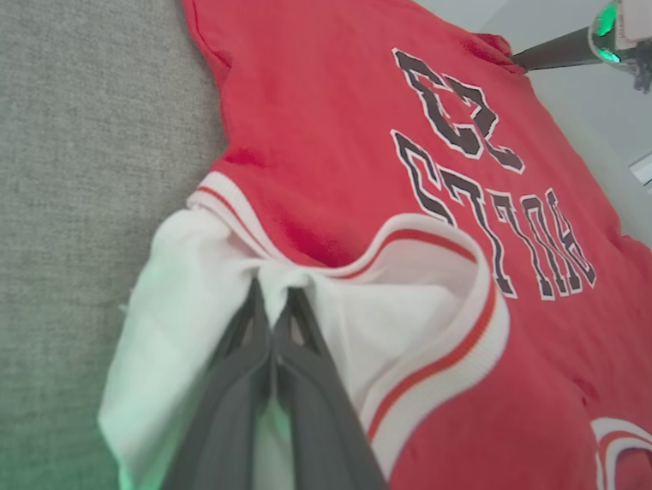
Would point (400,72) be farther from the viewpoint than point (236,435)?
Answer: Yep
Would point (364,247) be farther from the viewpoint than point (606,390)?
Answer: Nope
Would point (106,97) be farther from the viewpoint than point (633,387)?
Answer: Nope
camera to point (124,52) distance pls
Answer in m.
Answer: 0.125 m from the camera.
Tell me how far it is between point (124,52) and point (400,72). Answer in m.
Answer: roughly 0.146 m
